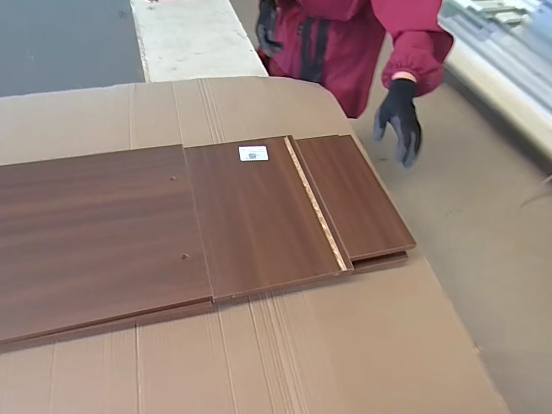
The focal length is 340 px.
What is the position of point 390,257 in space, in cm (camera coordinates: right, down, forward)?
(21.1, 9.5, 67.5)

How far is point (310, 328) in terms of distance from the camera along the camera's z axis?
1.968ft

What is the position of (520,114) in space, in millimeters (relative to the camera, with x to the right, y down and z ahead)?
(1361, -522, 2070)

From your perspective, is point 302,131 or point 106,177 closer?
point 106,177

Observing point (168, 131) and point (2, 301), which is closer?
point (2, 301)

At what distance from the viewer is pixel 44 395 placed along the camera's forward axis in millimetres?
481

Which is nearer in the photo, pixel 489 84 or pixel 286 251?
pixel 286 251

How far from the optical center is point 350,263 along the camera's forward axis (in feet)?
2.03

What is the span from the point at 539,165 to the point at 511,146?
220 mm

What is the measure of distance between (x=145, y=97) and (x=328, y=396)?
0.81 m

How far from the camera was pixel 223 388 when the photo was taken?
524 mm

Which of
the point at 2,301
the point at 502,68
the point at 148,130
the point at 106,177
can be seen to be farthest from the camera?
the point at 502,68

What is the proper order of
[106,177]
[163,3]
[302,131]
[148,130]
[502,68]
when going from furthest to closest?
[502,68]
[163,3]
[302,131]
[148,130]
[106,177]

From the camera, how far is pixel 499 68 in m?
2.18

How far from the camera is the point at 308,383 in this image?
55.2 centimetres

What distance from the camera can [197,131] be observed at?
0.84 metres

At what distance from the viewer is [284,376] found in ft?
1.80

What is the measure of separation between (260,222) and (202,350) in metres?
0.24

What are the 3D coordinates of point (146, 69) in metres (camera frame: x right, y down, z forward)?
(-0.431, -0.456, 1.091)

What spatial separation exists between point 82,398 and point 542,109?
2.42 metres

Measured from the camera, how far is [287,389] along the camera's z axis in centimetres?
54.0

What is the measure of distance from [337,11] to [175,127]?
0.54m

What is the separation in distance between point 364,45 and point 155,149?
0.72 metres
